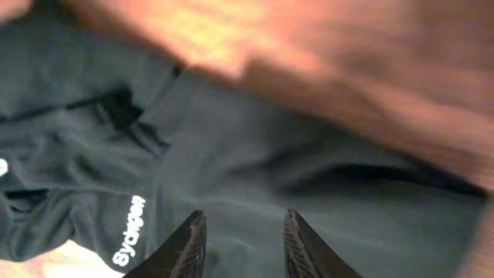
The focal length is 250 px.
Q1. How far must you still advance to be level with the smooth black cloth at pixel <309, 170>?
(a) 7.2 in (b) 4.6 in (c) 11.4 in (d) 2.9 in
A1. (d) 2.9 in

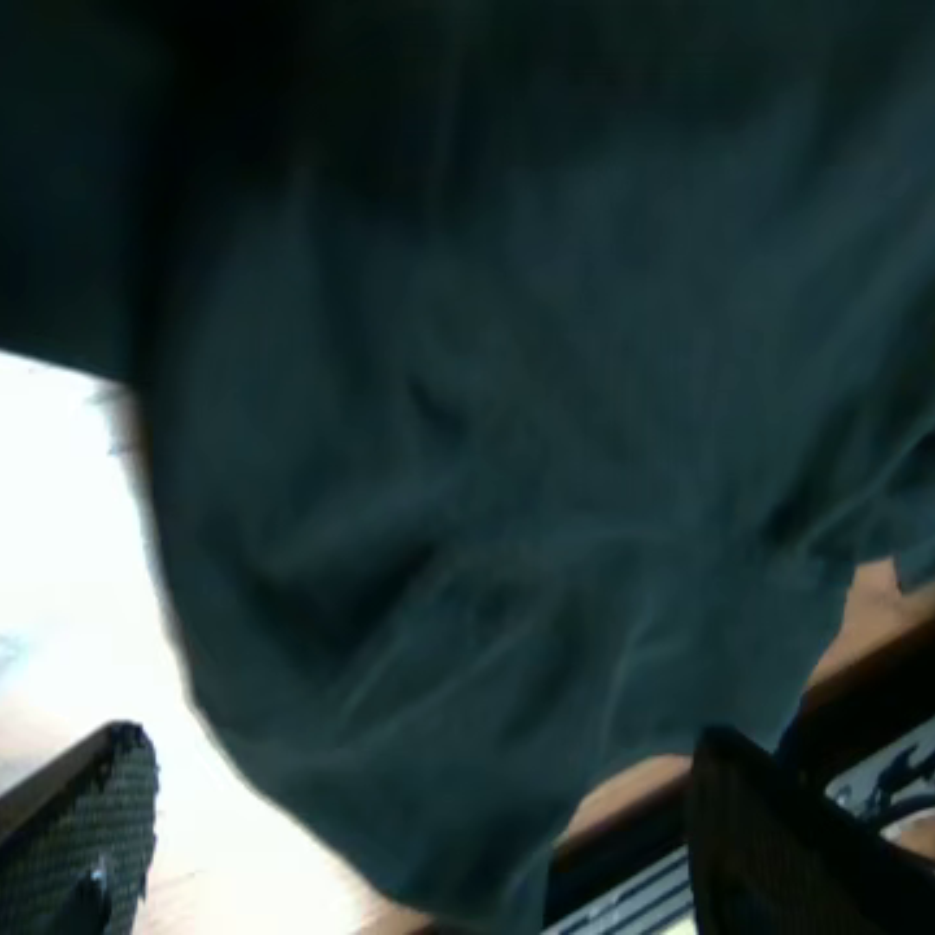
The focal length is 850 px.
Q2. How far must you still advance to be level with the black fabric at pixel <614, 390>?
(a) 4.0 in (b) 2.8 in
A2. (a) 4.0 in

